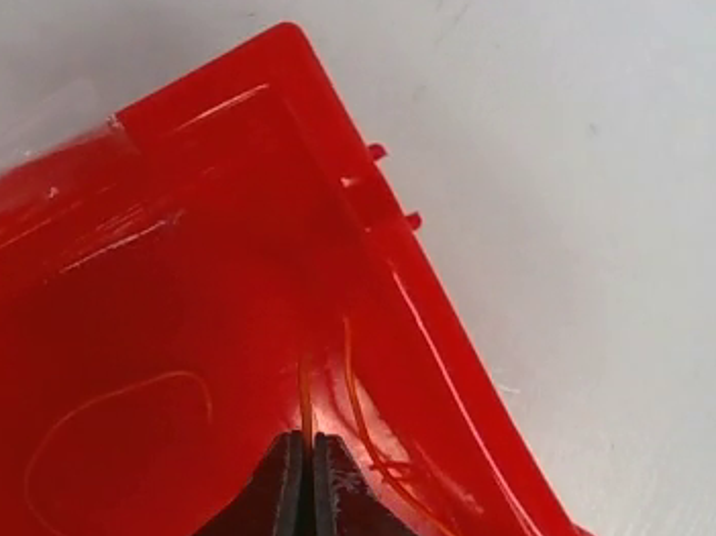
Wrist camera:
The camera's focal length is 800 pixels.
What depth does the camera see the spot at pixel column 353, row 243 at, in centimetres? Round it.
Looks like 15 centimetres.
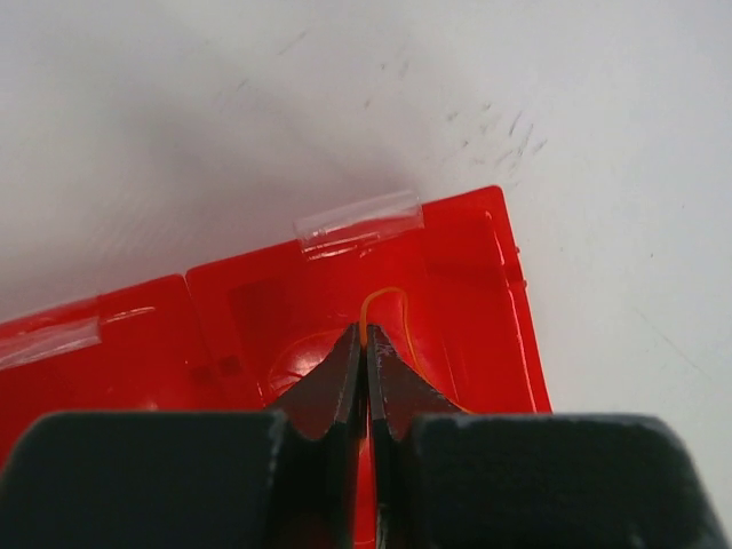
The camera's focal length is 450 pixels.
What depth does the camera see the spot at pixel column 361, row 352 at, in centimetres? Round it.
Looks like 12 centimetres.
